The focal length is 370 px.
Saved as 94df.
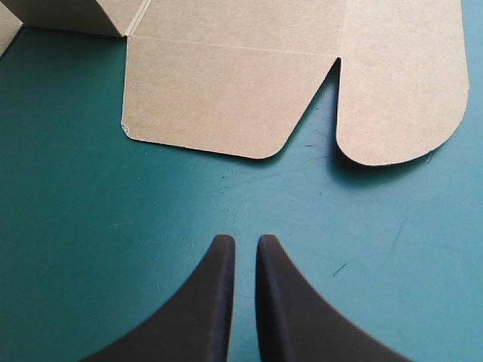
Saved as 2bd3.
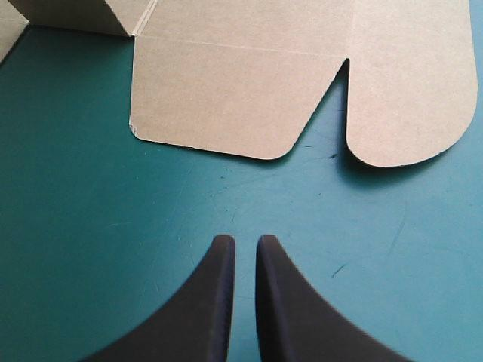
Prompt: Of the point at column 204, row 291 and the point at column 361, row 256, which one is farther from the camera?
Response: The point at column 361, row 256

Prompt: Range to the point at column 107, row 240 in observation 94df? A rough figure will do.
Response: Approx. 9 inches

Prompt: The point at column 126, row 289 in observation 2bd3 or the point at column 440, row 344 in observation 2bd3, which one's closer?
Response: The point at column 440, row 344 in observation 2bd3

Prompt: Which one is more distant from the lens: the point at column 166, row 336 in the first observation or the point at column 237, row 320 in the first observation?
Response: The point at column 237, row 320 in the first observation

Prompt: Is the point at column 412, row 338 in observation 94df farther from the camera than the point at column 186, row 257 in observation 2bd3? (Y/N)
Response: N

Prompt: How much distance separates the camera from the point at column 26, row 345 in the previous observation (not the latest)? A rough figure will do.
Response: Approx. 8 inches

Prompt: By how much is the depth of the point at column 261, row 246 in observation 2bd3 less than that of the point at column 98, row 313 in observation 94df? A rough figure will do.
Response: 4 inches

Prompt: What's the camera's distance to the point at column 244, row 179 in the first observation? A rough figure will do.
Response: Approx. 10 inches

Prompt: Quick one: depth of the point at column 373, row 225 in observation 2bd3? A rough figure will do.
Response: Approx. 9 inches

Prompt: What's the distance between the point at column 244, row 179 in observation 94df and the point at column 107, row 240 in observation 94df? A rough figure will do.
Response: Approx. 4 inches

